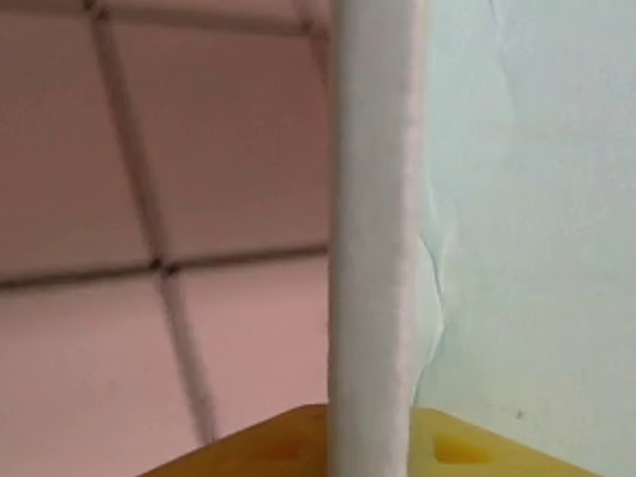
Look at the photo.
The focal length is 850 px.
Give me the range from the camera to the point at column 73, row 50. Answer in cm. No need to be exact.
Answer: about 29 centimeters
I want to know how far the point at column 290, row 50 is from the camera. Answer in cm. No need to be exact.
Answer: about 35 centimeters
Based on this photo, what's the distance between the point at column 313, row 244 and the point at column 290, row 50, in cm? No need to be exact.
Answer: about 9 centimeters
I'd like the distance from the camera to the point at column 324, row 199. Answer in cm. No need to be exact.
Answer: about 32 centimeters
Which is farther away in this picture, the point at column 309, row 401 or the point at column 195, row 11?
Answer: the point at column 195, row 11
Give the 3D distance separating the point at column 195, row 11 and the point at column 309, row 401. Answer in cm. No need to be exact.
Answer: about 16 centimeters
